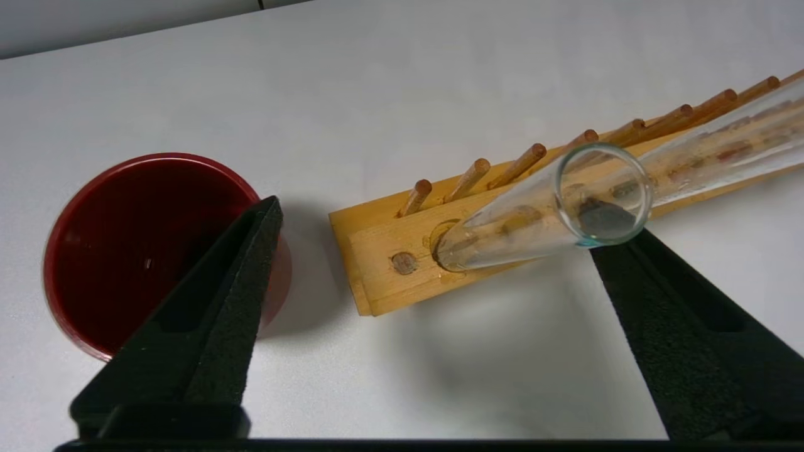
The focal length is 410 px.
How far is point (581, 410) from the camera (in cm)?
24.3
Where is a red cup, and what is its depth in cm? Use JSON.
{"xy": [146, 217], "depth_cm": 18.4}
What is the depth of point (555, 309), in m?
0.255
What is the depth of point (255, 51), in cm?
27.2
